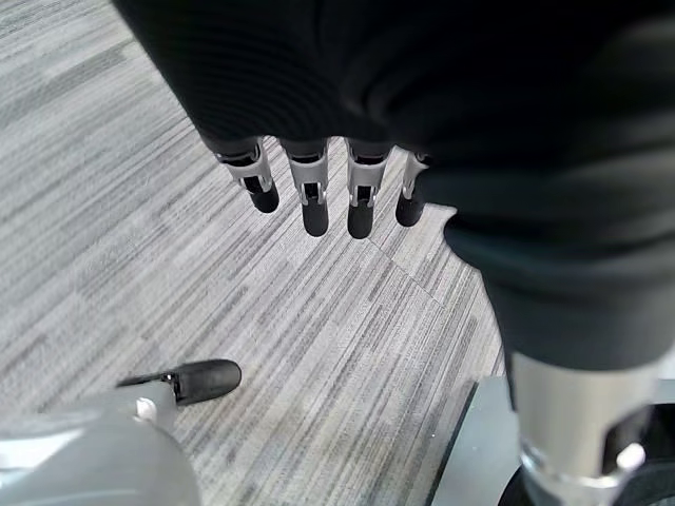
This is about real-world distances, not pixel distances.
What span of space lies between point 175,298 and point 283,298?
178 millimetres

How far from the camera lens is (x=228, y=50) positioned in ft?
0.204

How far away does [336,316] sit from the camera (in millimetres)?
654

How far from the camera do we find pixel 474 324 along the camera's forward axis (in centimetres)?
82.5

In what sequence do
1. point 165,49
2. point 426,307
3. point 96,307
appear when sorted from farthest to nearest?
point 426,307 > point 96,307 > point 165,49

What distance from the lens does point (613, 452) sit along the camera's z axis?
0.077 m

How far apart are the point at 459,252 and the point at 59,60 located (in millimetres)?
770

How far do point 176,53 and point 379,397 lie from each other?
66.5 centimetres

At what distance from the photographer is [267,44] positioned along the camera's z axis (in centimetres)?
6.1

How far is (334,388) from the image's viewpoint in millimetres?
619

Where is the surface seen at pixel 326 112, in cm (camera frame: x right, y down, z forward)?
(-0.4, -3.6, 7.5)

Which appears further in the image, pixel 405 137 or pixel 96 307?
pixel 96 307

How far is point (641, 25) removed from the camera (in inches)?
1.51

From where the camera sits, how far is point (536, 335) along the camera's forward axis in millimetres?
69

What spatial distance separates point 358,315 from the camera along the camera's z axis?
676mm

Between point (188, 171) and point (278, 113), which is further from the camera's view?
point (188, 171)

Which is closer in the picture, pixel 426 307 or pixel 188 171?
pixel 188 171

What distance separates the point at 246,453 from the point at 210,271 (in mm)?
303

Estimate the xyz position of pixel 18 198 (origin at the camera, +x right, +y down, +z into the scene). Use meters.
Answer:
(-0.465, -0.105, 0.467)

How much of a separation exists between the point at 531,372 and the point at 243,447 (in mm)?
558

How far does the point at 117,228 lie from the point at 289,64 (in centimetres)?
57.3

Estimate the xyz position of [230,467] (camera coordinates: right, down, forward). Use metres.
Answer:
(-0.177, 0.303, 0.512)

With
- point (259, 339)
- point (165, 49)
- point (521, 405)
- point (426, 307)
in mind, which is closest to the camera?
point (165, 49)
